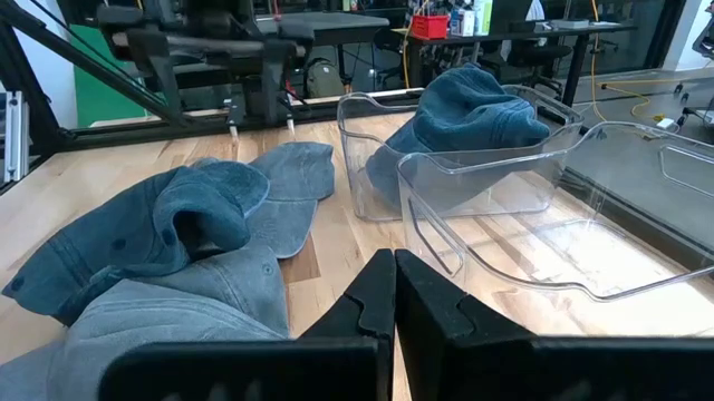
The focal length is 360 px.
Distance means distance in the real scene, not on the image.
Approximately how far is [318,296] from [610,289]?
25.1 cm

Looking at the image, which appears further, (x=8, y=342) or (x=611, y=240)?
(x=611, y=240)

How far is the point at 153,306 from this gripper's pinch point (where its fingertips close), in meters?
0.171

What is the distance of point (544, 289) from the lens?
301mm

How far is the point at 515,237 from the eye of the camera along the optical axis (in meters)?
0.374

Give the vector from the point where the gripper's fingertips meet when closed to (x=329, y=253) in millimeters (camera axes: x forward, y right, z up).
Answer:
(256, -45, -35)

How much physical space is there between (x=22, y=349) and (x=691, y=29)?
16.629ft

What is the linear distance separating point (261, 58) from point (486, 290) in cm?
29.7

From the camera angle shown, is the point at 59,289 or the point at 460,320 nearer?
the point at 460,320

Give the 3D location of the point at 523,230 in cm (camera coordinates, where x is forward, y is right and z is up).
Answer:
(38.5, 17.1, -3.2)

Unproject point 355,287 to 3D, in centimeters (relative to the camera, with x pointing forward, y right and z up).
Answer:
(7.7, -0.2, -1.9)

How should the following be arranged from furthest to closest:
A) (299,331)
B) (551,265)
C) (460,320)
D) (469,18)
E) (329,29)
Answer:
(469,18), (329,29), (551,265), (299,331), (460,320)

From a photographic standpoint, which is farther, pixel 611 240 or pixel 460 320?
pixel 611 240

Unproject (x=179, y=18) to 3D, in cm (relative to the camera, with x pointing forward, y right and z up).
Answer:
(33.0, -17.0, 16.8)

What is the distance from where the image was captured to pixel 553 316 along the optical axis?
0.284m

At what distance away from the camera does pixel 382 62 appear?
11.147 ft

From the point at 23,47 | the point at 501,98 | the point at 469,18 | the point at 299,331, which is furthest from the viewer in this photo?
the point at 469,18

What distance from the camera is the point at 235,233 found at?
283mm

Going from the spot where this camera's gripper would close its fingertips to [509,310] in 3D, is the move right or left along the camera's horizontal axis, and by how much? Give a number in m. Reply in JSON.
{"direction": "right", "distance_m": 0.108}

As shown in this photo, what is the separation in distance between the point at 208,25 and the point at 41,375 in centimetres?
30.0

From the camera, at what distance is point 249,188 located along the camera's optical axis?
0.339 m

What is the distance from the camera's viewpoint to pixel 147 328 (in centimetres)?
18.6

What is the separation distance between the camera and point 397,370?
0.825ft

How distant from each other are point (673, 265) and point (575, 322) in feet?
0.434

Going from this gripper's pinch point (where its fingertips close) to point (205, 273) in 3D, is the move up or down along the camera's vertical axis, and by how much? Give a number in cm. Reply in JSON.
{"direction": "down", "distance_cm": 3.5}

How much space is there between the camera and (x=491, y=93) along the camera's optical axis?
0.428 m

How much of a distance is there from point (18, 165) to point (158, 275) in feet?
1.682
